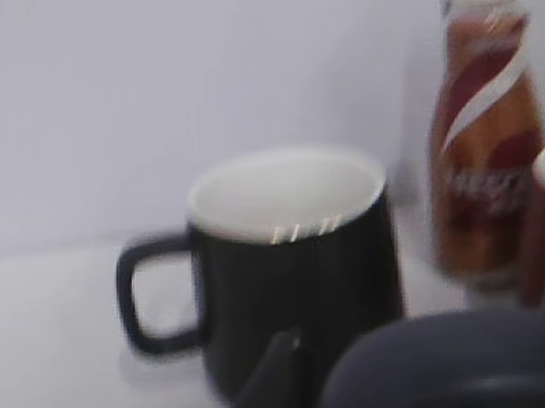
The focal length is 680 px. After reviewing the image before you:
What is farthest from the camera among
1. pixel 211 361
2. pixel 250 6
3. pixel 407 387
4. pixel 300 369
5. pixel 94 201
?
pixel 94 201

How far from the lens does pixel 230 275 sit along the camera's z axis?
0.251 metres

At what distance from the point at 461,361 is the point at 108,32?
1.141ft

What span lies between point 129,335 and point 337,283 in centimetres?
9.0

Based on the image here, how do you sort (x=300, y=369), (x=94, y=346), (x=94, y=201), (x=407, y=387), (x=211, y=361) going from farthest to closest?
(x=94, y=201) > (x=94, y=346) > (x=211, y=361) > (x=300, y=369) > (x=407, y=387)

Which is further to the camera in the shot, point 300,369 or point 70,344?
point 70,344

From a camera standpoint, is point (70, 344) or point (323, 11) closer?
point (70, 344)

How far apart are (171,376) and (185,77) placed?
0.177 m

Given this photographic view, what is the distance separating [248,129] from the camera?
415 mm

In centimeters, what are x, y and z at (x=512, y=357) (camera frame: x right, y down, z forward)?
(2.8, 1.8, 7.8)

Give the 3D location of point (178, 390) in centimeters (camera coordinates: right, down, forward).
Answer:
(-4.0, 8.0, 29.7)

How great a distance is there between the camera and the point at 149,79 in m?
0.399

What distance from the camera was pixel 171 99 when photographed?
405 millimetres

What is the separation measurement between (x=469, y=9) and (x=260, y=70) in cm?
13.9

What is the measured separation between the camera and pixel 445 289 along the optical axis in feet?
1.130

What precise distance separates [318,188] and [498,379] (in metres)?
0.227

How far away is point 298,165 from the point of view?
11.94 inches

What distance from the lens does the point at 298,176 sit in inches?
11.95

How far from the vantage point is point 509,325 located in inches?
3.23

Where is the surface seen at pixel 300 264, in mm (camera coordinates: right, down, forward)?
(10, 21, 241)

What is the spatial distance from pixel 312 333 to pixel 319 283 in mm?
21

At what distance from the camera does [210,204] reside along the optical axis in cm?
28.3

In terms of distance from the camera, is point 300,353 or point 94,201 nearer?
point 300,353
